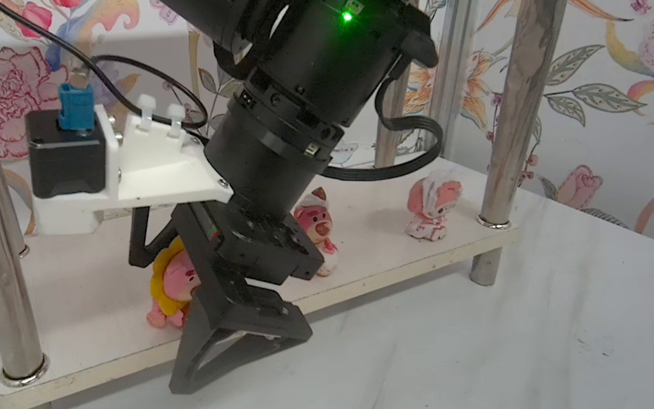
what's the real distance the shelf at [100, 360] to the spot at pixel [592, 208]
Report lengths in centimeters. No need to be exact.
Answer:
approx 76 centimeters
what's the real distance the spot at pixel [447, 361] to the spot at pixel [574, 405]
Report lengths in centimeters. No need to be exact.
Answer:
approx 9 centimeters
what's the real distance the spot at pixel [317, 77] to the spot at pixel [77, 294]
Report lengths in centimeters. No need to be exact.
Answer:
approx 27 centimeters
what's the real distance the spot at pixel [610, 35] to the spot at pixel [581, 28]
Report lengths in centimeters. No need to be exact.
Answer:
approx 4 centimeters
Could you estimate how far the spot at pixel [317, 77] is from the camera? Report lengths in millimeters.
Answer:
Maybe 216 millimeters.
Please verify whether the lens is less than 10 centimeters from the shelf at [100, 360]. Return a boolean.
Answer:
False
